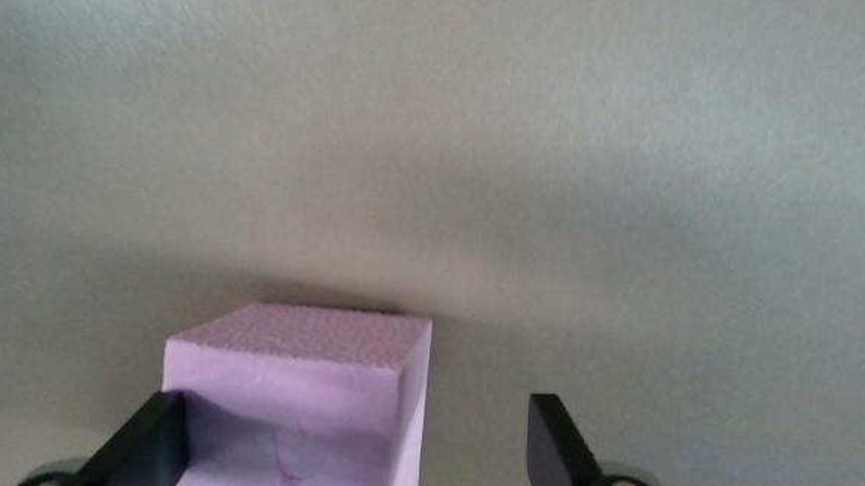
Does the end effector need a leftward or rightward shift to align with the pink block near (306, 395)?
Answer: left
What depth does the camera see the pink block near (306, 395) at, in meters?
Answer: 0.142
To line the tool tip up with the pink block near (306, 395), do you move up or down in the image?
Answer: up
